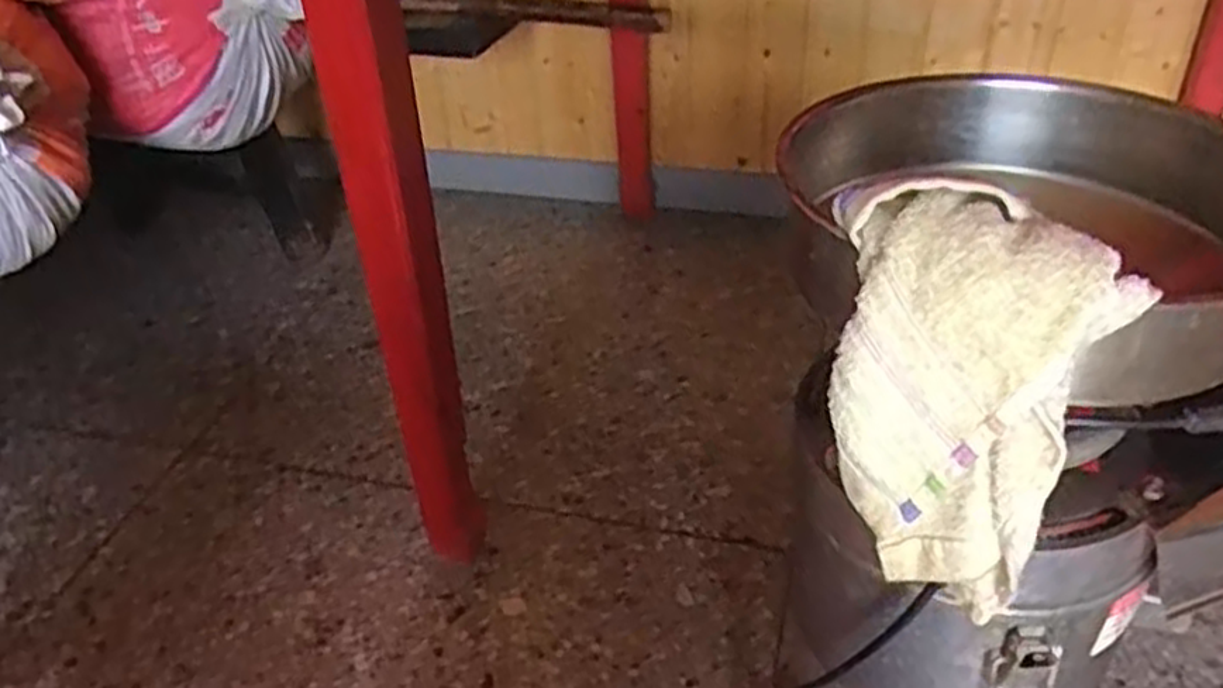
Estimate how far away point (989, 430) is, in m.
0.373
